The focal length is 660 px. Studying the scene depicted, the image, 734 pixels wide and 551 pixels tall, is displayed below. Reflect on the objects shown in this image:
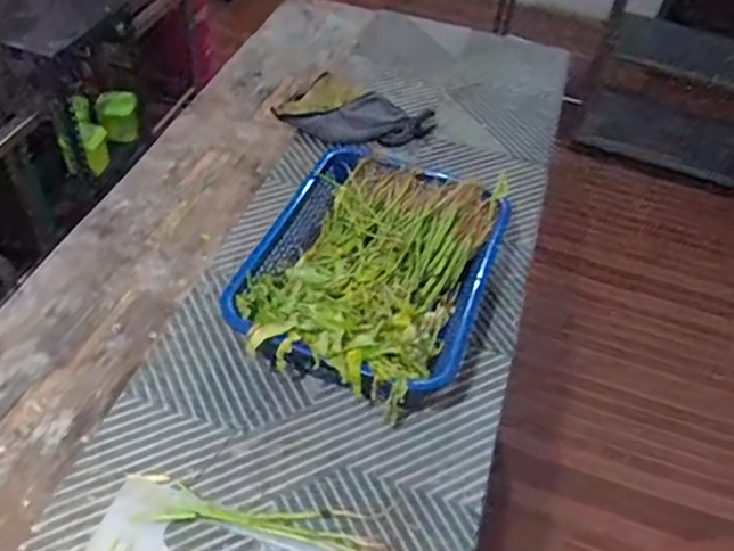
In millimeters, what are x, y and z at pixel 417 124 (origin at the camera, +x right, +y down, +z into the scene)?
(84, -249, 1091)

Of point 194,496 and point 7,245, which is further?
point 7,245

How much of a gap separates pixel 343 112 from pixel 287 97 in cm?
11.2

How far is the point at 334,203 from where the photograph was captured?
87.6cm

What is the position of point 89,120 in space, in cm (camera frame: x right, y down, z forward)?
(-68.2, -38.2, 162.6)

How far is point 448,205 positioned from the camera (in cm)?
86.0

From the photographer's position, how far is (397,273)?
809mm

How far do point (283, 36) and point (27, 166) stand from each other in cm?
66.1

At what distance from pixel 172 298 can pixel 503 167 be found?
541mm

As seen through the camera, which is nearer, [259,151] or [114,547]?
[114,547]

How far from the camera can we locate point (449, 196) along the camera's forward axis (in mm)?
856

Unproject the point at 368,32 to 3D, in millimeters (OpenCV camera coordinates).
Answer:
(3, -466, 1266)

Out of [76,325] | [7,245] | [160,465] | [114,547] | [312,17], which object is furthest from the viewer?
[7,245]

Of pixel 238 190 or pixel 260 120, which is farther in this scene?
pixel 260 120

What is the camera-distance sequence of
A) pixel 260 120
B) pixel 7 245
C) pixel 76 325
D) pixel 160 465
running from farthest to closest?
pixel 7 245 > pixel 260 120 > pixel 76 325 > pixel 160 465

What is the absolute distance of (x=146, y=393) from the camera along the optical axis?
2.359 feet

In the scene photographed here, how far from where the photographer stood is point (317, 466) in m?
0.678

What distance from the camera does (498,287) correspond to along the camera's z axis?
850 mm

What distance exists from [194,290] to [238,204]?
18.4 cm

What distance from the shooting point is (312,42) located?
1.213m

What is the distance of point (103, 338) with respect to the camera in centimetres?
76.6

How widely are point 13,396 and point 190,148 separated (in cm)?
46.5

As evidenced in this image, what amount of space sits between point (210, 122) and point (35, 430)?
0.574 m
